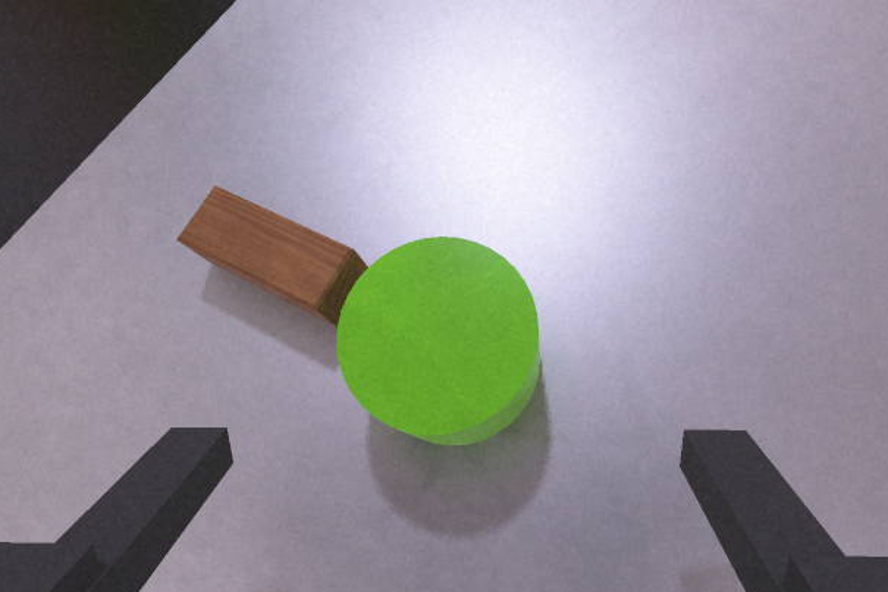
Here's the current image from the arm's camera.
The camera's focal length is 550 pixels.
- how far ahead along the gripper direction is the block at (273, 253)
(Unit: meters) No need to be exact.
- 0.06 meters
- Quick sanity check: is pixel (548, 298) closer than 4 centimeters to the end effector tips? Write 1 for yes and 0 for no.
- 0
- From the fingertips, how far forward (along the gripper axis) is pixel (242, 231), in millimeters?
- 64 millimeters
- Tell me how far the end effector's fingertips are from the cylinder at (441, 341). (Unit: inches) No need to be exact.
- 1 inch
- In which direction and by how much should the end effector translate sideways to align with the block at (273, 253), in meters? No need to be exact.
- Left 0.06 meters
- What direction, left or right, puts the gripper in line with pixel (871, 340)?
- Right
